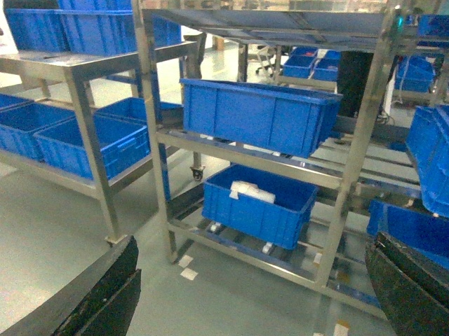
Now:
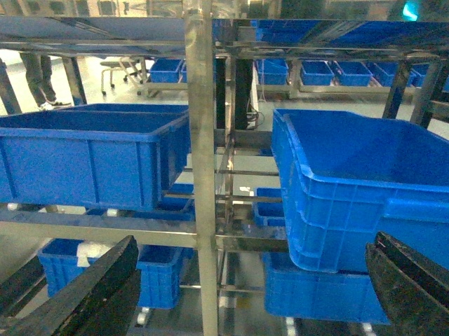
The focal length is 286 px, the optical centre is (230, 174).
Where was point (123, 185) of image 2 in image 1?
[291, 135]
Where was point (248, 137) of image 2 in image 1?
[383, 129]
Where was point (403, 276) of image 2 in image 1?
on the gripper
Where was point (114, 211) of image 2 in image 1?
[278, 154]
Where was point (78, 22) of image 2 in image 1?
[299, 15]
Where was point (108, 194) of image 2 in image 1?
[277, 140]
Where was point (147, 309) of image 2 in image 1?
[270, 245]
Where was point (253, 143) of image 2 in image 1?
[385, 136]
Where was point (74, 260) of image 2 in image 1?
[228, 191]
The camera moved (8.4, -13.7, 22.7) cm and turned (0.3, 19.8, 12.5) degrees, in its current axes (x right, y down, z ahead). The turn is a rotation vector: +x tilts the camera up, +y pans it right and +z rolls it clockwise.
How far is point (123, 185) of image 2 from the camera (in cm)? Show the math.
In image 1: (291, 135)
Lens distortion: small
With the camera's turn undone = (291, 135) rotated by (-0.3, -19.8, -12.5) degrees = (182, 135)
Disparity in x = 182 − 123 = 59 px
Pixels from centre = 182 − 230 = -48 px
Depth = (focal length × move right − pixels from centre × move ahead) ÷ disparity = (286 × 8.4 − (-48) × 22.7) ÷ 59 = (2402.4 − (-1089.6)) ÷ 59 = 3492 ÷ 59 = 59.2 cm
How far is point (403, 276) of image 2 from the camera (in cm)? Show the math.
In image 1: it moves with the camera, so can't triangulate
Estimated depth ≈ 8.4 cm
